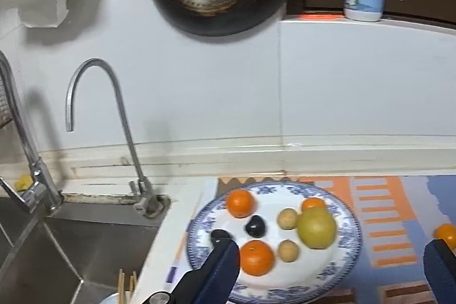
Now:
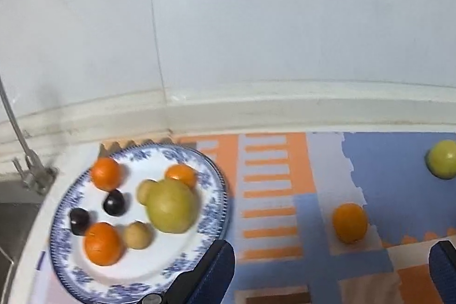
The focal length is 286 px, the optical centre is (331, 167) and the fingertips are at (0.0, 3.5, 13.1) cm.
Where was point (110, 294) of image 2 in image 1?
[271, 296]
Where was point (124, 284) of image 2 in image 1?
[282, 288]
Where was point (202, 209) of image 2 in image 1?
[338, 231]
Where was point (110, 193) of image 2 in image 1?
[252, 218]
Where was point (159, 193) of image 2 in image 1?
[312, 217]
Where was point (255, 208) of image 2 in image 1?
[377, 230]
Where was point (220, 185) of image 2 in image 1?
[349, 214]
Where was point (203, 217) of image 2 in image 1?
[341, 237]
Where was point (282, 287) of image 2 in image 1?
[409, 281]
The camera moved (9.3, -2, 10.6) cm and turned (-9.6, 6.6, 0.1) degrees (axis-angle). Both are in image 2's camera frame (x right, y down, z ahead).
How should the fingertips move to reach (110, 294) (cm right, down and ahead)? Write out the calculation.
In image 1: (271, 296)
Lens distortion: too large to triangulate
Estimated depth ≈ 16.8 cm
Right of the camera ≈ -18.6 cm
Down from the camera ≈ 10.7 cm
From the fingertips = (right, down, depth) − fingertips = (-18.6, 10.7, 16.8) − (0.0, 3.5, 13.1) = (-18.6, 7.2, 3.7) cm
Between the fingers? no
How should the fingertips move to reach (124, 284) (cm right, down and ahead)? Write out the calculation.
In image 1: (282, 288)
Lens distortion: too large to triangulate
Estimated depth ≈ 18.1 cm
Right of the camera ≈ -17.7 cm
Down from the camera ≈ 10.1 cm
From the fingertips = (right, down, depth) − fingertips = (-17.7, 10.1, 18.1) − (0.0, 3.5, 13.1) = (-17.7, 6.6, 5.0) cm
Between the fingers? no
